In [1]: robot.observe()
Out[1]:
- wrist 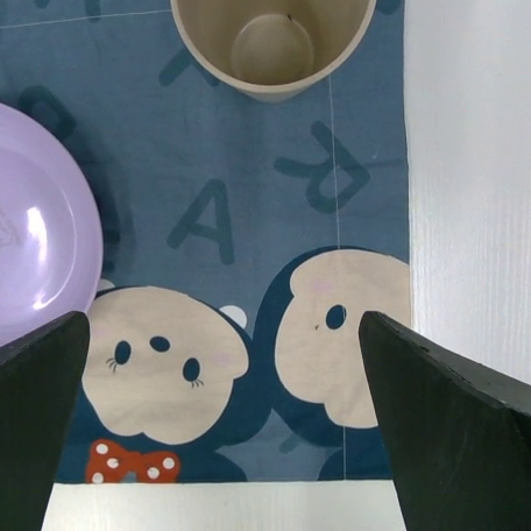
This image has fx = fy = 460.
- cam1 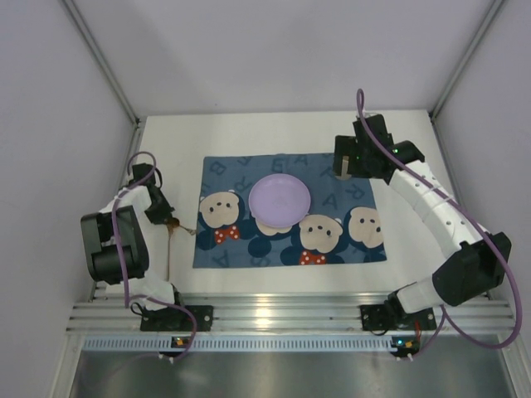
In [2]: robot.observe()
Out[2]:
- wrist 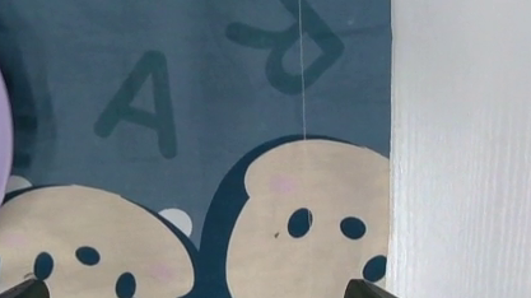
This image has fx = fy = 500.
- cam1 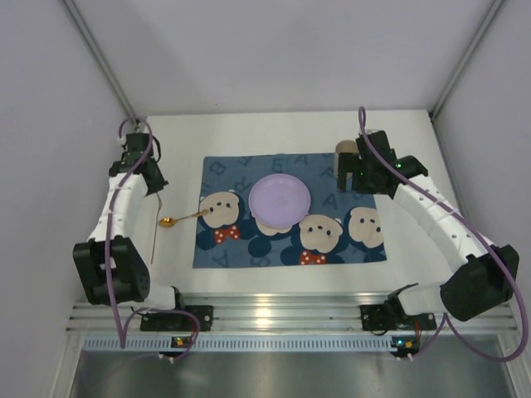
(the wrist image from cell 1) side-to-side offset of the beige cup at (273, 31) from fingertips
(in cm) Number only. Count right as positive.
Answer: +3.1
